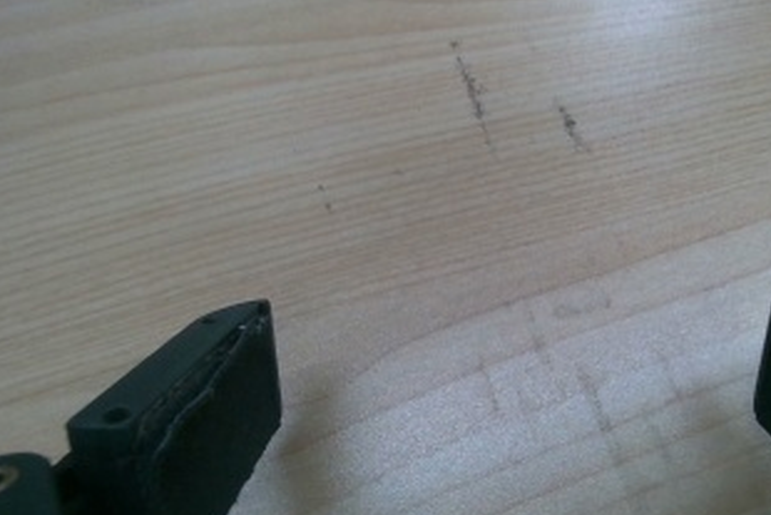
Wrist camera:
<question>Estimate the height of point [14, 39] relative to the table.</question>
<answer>0 millimetres</answer>
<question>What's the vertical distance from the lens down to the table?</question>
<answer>108 millimetres</answer>
